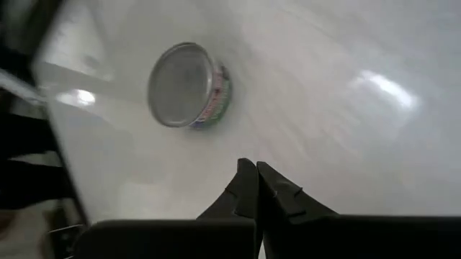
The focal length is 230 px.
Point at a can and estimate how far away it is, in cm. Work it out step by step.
Pixel: (189, 80)
Endpoints: (189, 42), (189, 126)
Apparent size = 126 - 42 = 84 px
Real size ≈ 8.1 cm
Distance from the camera = focal length × real size / apparent size = 230 × 8.1 / 84 = 22.2 cm
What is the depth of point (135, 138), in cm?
30.0
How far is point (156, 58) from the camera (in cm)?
29.9
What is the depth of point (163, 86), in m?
0.24
